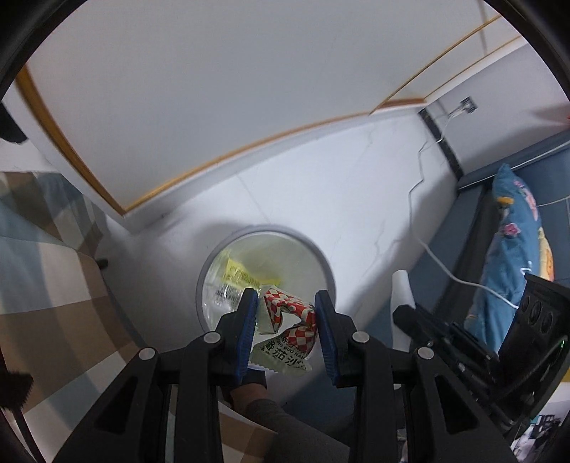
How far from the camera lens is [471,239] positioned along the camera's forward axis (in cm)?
52.0

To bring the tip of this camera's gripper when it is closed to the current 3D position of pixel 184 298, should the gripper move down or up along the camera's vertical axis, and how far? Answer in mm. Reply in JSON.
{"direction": "down", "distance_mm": 89}

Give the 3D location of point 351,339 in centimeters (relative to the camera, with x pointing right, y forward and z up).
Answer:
(2.5, 7.4, -3.6)

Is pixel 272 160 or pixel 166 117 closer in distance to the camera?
pixel 166 117

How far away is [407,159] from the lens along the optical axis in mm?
819

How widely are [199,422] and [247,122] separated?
0.38m

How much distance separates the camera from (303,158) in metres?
0.61

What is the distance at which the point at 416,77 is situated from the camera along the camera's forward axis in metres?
0.43

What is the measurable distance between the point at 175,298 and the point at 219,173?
0.961 ft

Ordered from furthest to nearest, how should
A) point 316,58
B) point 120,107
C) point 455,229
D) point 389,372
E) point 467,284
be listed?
point 455,229 > point 467,284 > point 316,58 > point 120,107 > point 389,372

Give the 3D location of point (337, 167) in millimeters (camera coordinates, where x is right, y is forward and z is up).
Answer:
(167, 649, 235)

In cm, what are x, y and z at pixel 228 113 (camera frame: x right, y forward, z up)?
(-8.0, 26.6, 18.3)

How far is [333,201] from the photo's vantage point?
0.62 m

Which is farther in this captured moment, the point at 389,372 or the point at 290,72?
the point at 290,72

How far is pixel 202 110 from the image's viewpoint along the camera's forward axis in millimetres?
227

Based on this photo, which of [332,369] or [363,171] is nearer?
[332,369]

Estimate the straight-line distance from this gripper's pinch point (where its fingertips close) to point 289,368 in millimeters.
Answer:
43

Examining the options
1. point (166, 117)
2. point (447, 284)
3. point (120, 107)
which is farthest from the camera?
point (447, 284)

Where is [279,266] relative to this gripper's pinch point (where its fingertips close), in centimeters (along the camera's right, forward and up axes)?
(-0.8, 27.5, -0.9)

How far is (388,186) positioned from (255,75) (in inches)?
26.08

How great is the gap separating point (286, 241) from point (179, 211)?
290mm

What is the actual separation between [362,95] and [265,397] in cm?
71.2

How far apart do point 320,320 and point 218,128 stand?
0.31 metres

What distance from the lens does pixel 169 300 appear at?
42.6 centimetres

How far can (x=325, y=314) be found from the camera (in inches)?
3.61

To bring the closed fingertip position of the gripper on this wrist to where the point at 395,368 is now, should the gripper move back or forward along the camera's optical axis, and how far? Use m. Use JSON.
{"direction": "back", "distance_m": 0.070}

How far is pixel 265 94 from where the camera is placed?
0.27 meters
